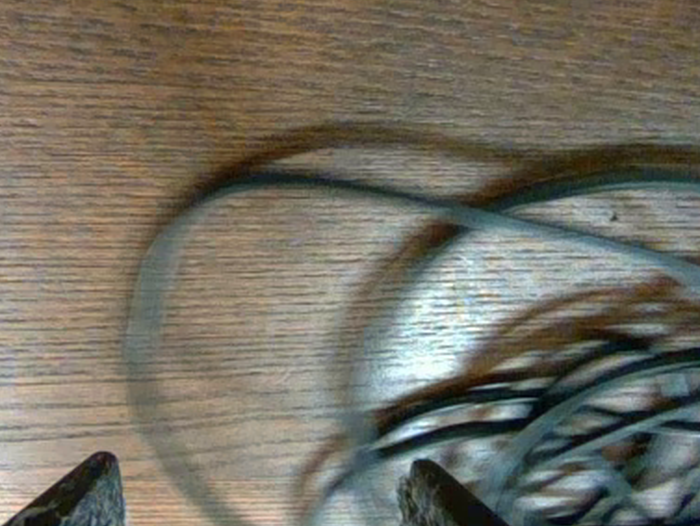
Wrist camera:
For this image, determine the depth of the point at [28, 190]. Its depth is about 9.9 centimeters.
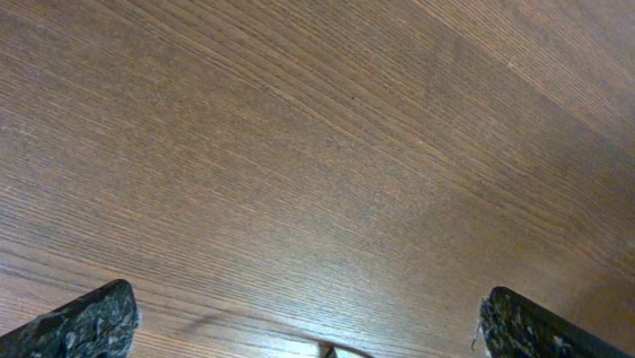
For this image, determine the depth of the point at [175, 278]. Its depth is about 24.2 centimeters.
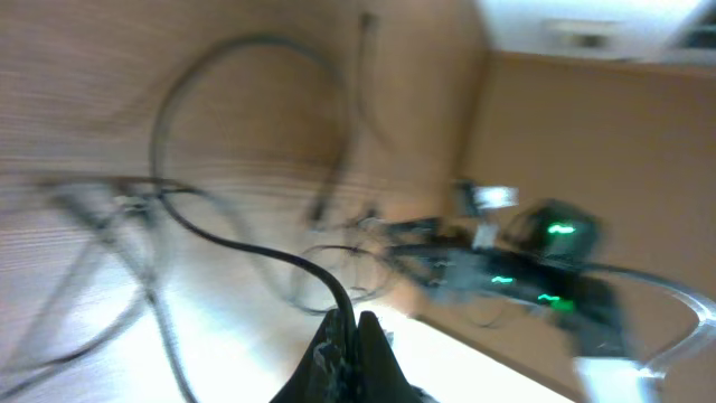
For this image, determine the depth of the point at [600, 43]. Its depth is about 79.9 centimeters.
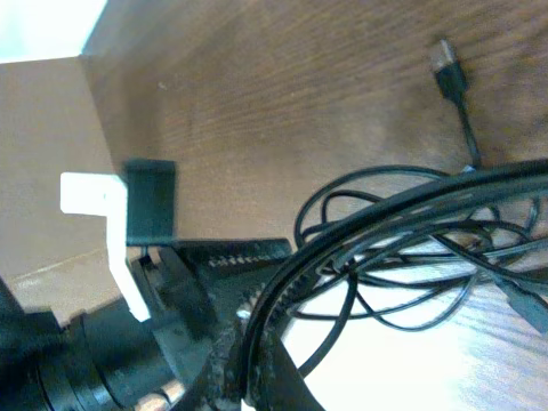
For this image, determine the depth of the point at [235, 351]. Its depth is about 7.5 centimeters.
